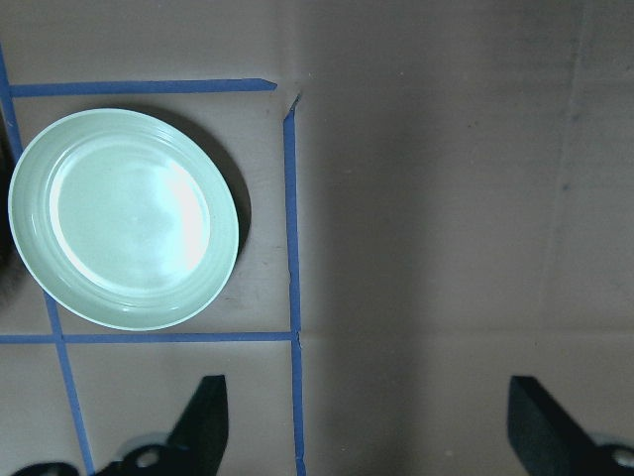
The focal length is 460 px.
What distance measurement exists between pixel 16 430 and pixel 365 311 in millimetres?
406

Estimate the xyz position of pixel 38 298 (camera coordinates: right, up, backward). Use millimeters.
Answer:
(-280, -60, -449)

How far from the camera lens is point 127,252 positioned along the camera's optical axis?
1.401ft

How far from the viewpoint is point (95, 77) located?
0.38 meters

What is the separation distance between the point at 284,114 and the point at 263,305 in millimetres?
183

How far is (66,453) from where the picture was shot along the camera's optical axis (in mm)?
516

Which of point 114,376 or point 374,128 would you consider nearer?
point 374,128

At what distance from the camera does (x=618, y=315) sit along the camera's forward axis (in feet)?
1.51

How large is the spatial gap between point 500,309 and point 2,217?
476 millimetres

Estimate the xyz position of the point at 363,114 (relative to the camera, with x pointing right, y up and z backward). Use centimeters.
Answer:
(3.2, 10.4, -39.2)

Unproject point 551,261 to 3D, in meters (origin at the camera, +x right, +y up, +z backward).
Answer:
(0.214, -0.023, -0.438)

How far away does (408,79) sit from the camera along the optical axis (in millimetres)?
383

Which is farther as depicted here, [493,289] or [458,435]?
[458,435]

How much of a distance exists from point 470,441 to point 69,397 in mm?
435

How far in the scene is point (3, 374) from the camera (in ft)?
1.57

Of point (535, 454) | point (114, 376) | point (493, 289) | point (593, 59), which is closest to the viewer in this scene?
point (535, 454)

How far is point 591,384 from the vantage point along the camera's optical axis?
0.49m

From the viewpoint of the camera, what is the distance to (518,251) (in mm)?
434

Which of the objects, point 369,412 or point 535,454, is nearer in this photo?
point 535,454

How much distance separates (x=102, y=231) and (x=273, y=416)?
0.26 m

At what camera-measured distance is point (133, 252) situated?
1.401 feet

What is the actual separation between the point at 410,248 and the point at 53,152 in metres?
0.32

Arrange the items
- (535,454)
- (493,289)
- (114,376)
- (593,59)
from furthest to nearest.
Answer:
(114,376) > (493,289) > (593,59) > (535,454)
